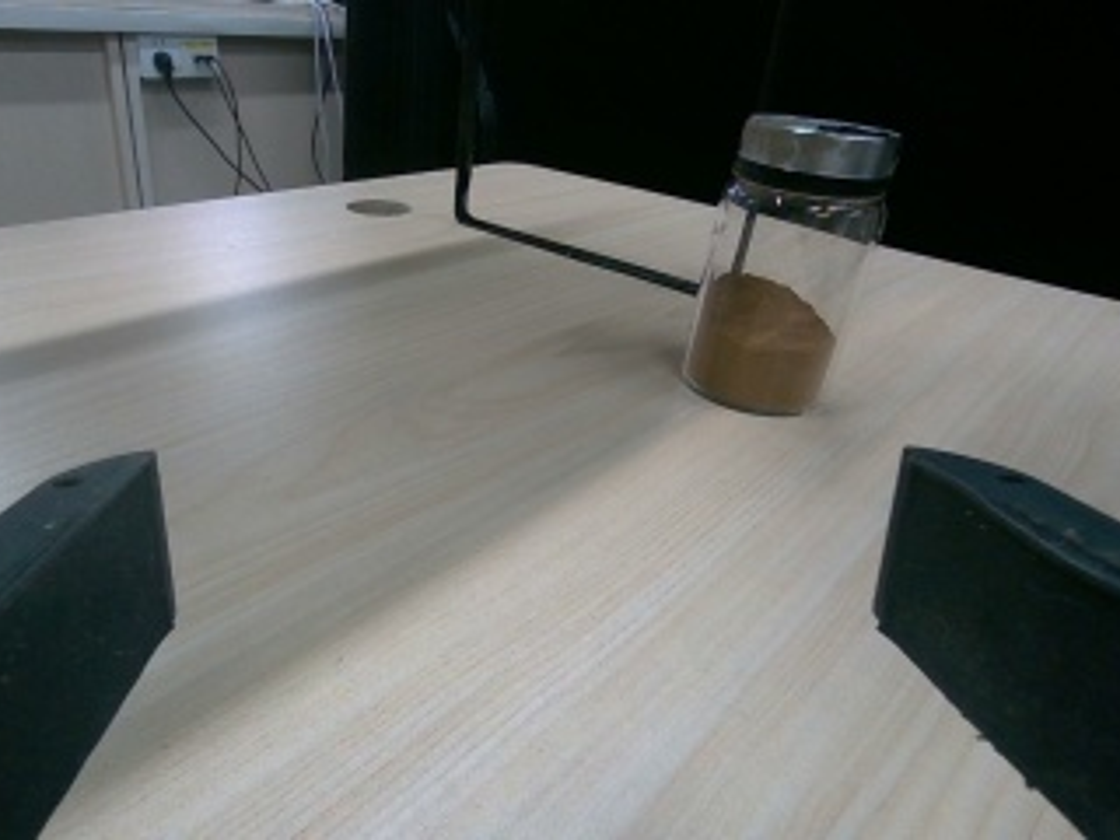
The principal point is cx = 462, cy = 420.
(1) Along the camera axes (x right, y down, z forward), how far is the jar from the camera in each direction? Give signed values in mm.
Solution: (121, -70, 271)
(2) quick one: x, y, z of the silver lid from the camera in mm? axes x right, y down, z forward.
Solution: (116, -95, 260)
